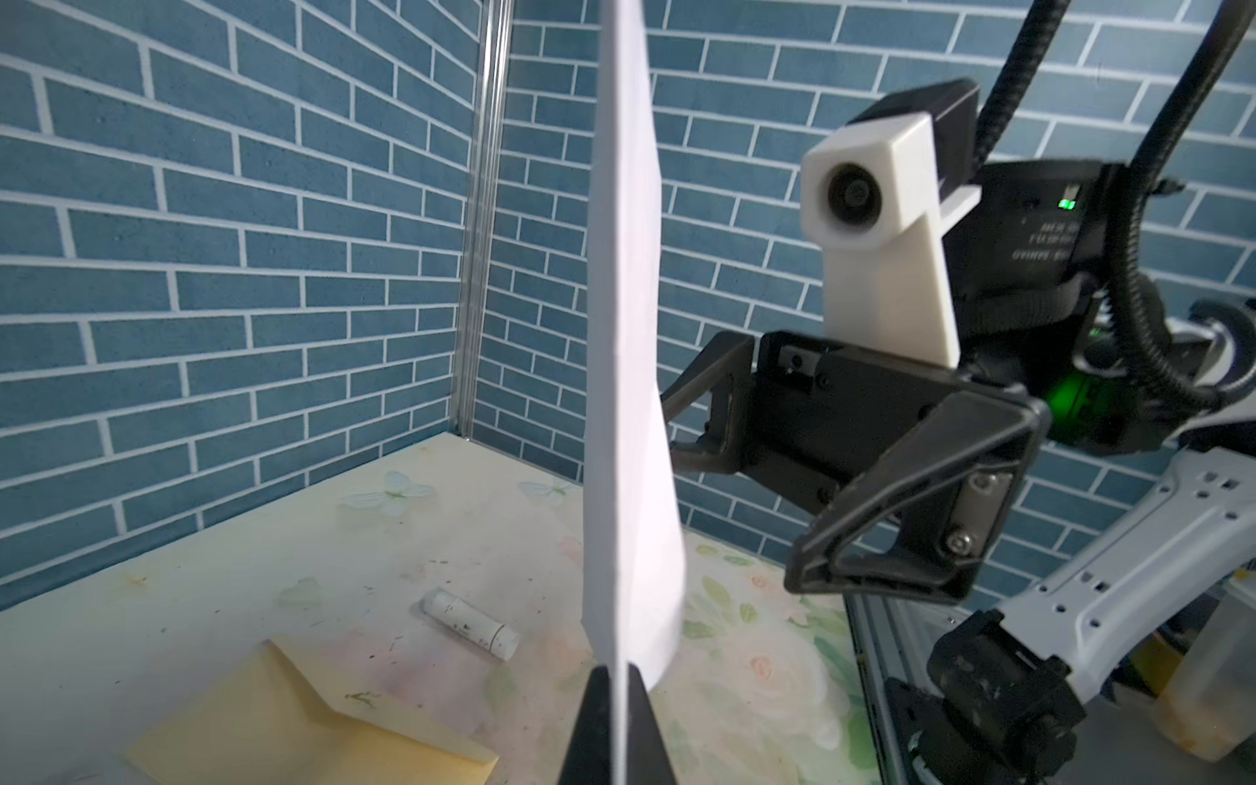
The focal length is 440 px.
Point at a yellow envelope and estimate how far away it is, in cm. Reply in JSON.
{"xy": [306, 727], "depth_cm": 33.0}
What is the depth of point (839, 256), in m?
0.17
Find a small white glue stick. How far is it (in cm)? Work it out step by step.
Position in the image: (471, 623)
Opposite edges: (424, 596), (515, 649)
Size in pixels = sqrt((515 - 424)**2 + (649 - 596)**2) = 105 px
Real size ~ 10.6 cm
Distance from the camera = focal length * real size / size in pixels = 440 * 10.6 / 105 = 44.4 cm
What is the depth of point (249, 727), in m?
0.32
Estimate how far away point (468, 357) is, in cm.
81.7
